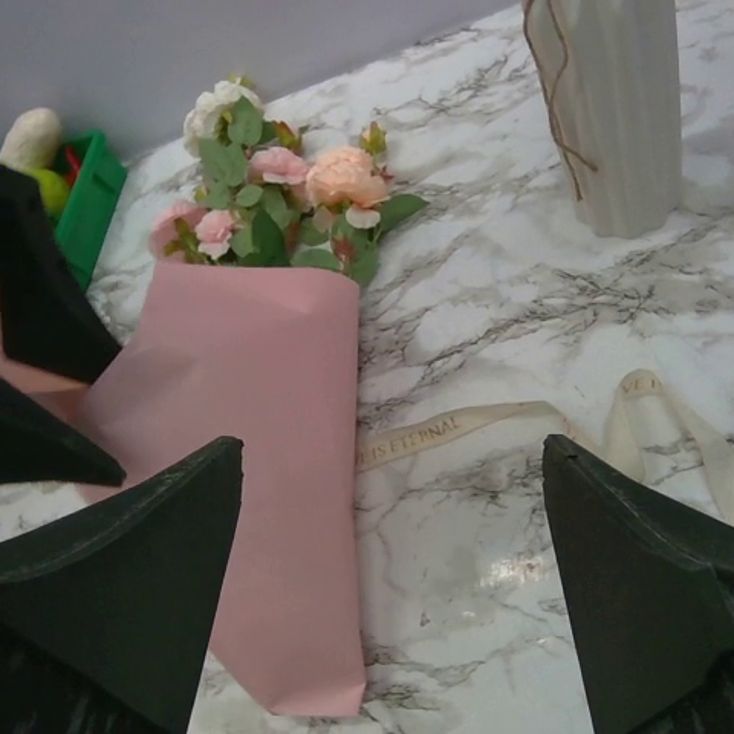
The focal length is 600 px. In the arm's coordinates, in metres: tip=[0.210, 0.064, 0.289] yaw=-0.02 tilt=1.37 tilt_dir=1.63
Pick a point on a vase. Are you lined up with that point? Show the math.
Vase: pixel (604, 54)
Going straight down, the gripper lands at: (578, 589)
Offset right in the image ≈ 0.078 m
Offset up in the image ≈ 0.247 m
Image right, in the arm's axes = (cos(yaw), sin(yaw)) = (cos(-0.02), sin(-0.02)) = (1.000, -0.020)
Image up, in the arm's axes = (-sin(yaw), cos(yaw)) = (0.020, 1.000)
Move = offset right × image right + offset up × image up = 0.078 × (1.000, -0.020) + 0.247 × (0.020, 1.000) = (0.083, 0.245) m
Target = tip + move = (0.210, 0.064) + (0.083, 0.245) = (0.293, 0.309) m
Length of the move = √(0.083² + 0.245²) = 0.259 m
Lined up (within 0.02 m)? 0.259 ≥ 0.02, so no
